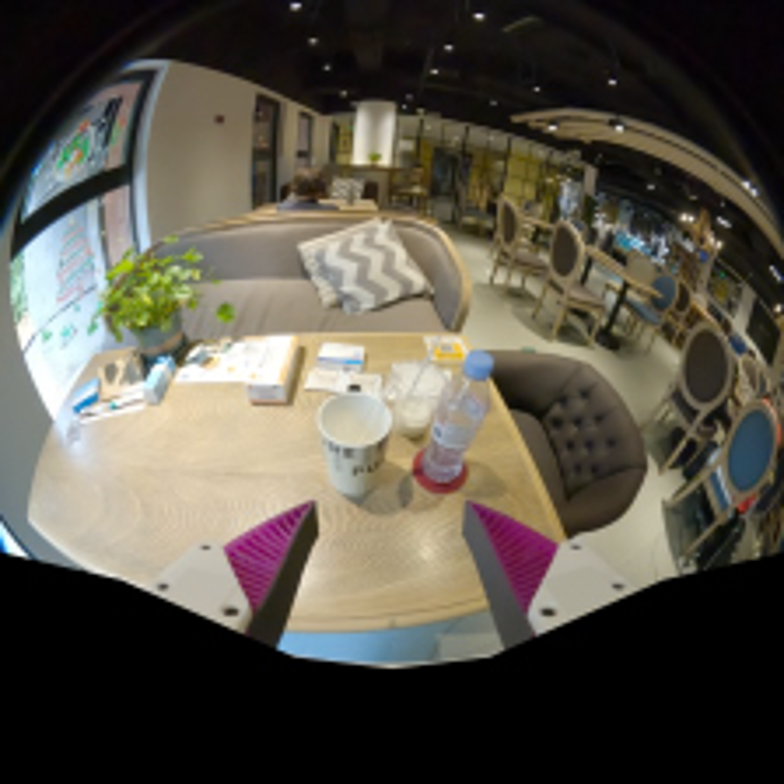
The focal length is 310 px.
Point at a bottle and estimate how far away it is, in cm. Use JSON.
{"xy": [463, 404], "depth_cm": 33.9}
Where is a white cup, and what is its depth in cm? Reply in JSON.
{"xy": [355, 428], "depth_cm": 40.7}
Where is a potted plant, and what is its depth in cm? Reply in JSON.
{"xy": [145, 295], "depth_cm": 44.7}
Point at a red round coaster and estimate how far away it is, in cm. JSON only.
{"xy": [421, 477], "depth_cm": 46.1}
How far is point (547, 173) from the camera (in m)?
4.515
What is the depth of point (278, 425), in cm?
50.6
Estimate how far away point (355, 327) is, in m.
1.178
